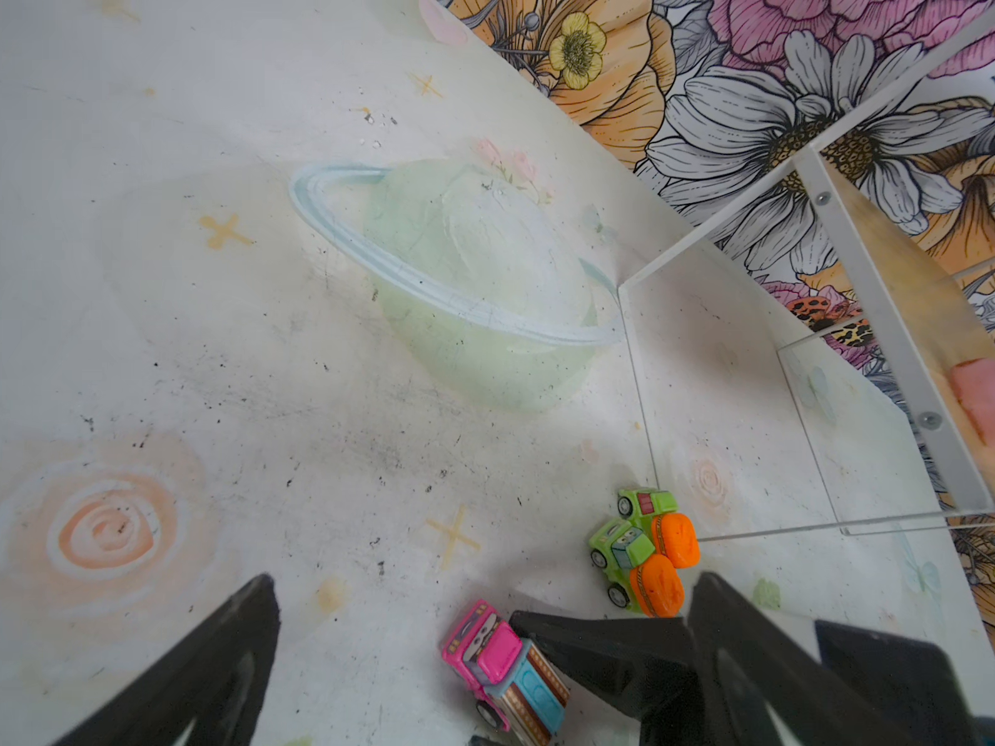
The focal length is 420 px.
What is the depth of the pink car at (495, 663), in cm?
18.2
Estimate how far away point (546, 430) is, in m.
0.277
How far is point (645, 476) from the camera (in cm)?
31.1
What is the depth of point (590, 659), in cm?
18.6
